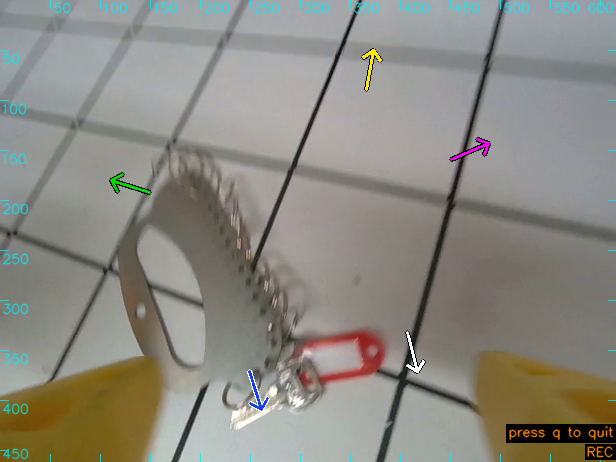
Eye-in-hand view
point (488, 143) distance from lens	8.7 inches
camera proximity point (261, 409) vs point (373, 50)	Point (261, 409)
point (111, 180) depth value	11.1 inches
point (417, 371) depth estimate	7.4 inches
